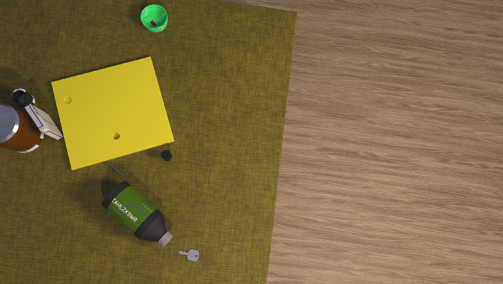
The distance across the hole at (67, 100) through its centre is 0.016m.
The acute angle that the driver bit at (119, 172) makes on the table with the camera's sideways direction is 40°.
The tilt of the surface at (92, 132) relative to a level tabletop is 0°.
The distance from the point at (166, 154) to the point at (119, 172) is 0.104m.
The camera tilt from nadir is 11°.
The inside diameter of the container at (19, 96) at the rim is 0.028m.
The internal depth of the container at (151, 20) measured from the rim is 0.018m.
